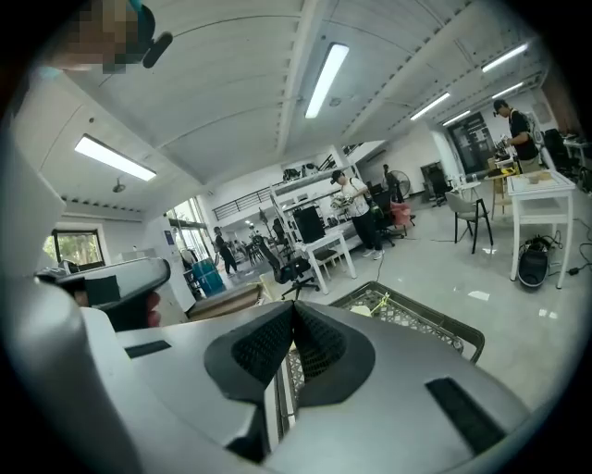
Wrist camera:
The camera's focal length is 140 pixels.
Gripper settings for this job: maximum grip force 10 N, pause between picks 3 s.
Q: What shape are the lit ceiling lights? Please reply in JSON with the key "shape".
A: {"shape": "long rectangle"}
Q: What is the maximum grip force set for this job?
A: 10 N
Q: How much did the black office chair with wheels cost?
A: The photo can't show what the chair cost, so I can't tell.
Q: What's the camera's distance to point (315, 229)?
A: approx. 2.00m
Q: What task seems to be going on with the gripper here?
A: The gripper is held closed above a basket-like container, perhaps about to pick something up or put something in, though the exact task isn't clear.
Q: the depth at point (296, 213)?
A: approx. 1.94m
